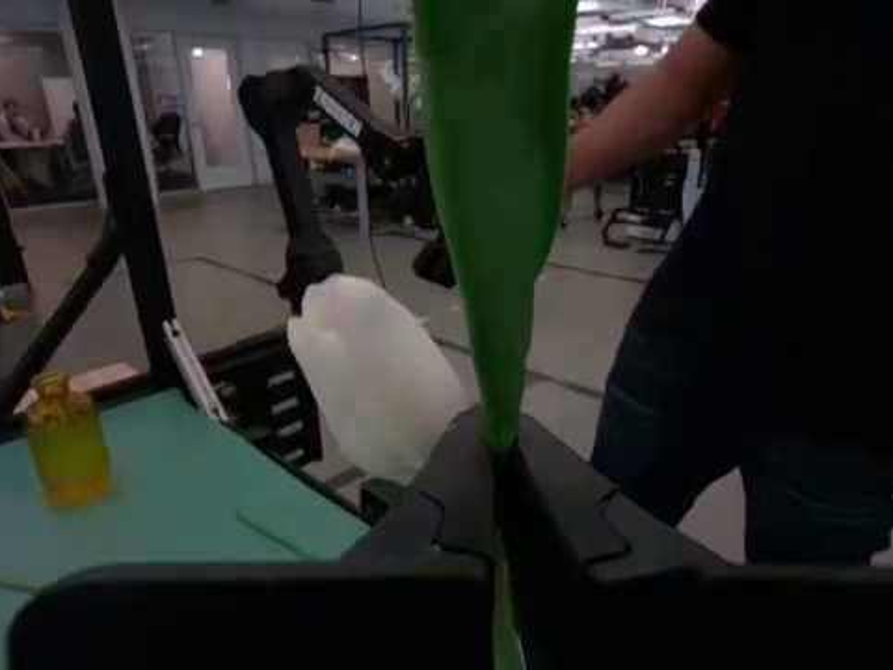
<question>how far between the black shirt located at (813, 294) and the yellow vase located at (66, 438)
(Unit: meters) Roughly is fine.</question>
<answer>Estimated: 0.73 m.</answer>
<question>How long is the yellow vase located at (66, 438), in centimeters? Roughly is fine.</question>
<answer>I make the yellow vase located at (66, 438) about 13 cm.</answer>
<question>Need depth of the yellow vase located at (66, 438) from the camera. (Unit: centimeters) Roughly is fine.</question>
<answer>Approximately 57 cm.</answer>
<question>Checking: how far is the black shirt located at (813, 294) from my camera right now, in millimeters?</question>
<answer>Somewhere near 573 mm.</answer>
